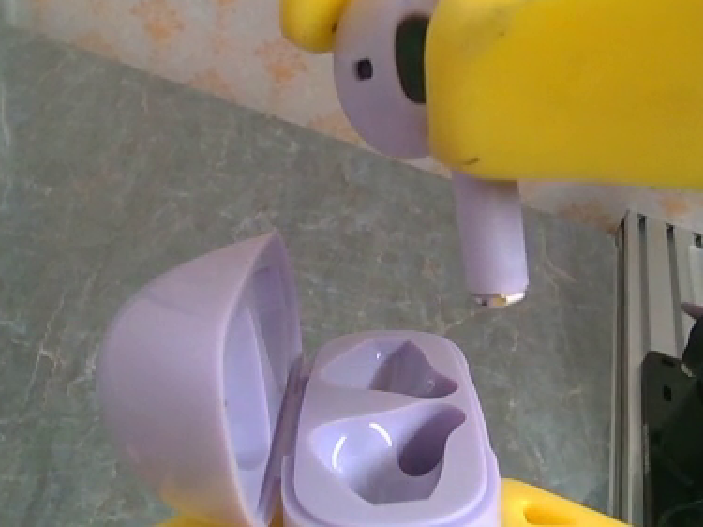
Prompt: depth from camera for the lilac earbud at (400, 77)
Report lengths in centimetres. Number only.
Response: 5.6

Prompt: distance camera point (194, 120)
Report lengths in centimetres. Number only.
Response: 69.9

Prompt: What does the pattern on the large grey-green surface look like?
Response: It has a mottled, marble-like pattern with thin pale streaks.

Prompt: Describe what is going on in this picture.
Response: Yellow gripper fingers are holding a lilac earbud above an open charging case of the same colour. The case has two empty slots and sits over a grey-green marbled surface. A patterned wall runs along the top, and part of a ridged metal object and something dark show at the right.

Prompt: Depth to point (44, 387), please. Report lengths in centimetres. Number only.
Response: 44.1

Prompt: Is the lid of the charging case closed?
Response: No, it's open.

